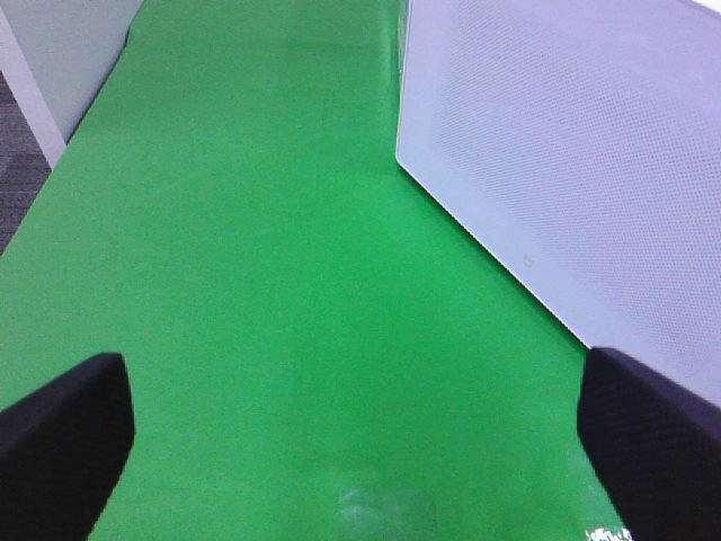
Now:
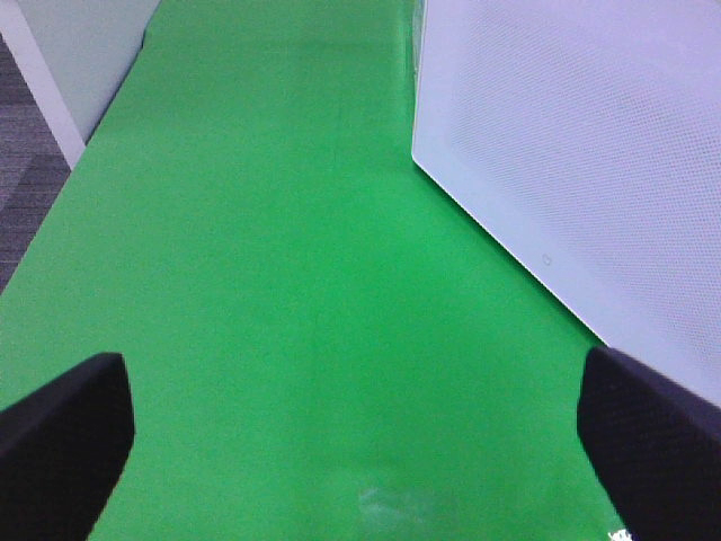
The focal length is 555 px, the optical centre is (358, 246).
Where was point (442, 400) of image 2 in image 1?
[424, 402]
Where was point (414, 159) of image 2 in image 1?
[398, 161]
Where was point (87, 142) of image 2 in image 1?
[68, 141]
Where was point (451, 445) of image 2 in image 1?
[433, 447]
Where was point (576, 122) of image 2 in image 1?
[557, 126]
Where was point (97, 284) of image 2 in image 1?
[77, 285]
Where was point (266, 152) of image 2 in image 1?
[250, 153]
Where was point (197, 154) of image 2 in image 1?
[180, 154]
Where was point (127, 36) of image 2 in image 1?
[110, 34]
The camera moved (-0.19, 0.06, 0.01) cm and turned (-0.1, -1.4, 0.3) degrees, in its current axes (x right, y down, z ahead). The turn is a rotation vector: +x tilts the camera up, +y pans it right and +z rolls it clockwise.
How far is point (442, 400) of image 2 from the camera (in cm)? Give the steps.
In image 1: (424, 402)
Lens distortion: small
Without the rotation = (424, 402) rotated by (0.1, 1.4, -0.3) degrees = (439, 401)
Shift in x = 439 − 442 = -3 px, too small to triangulate
Estimated depth ≈ 38.5 cm
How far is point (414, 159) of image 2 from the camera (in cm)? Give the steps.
In image 1: (398, 161)
Lens distortion: small
Without the rotation = (398, 161) rotated by (0.1, 1.4, -0.3) degrees = (411, 160)
Shift in x = 411 − 414 = -3 px, too small to triangulate
Estimated depth ≈ 53.7 cm
